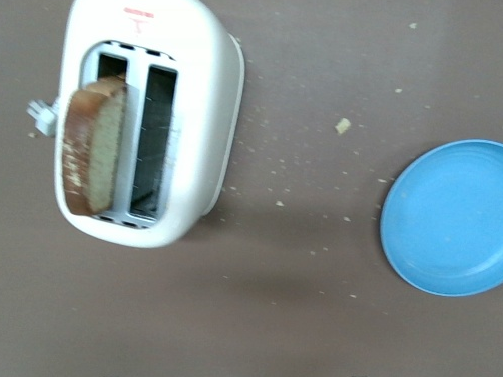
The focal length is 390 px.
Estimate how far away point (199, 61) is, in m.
0.307
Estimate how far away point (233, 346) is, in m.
0.567
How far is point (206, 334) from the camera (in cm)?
56.3
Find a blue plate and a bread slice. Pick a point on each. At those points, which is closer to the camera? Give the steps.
Blue plate: at (464, 217), depth ≈ 49.1 cm
Bread slice: at (94, 119), depth ≈ 27.2 cm
Depths: 27.2 < 49.1
Answer: bread slice
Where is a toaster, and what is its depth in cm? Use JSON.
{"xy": [179, 62], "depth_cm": 30.8}
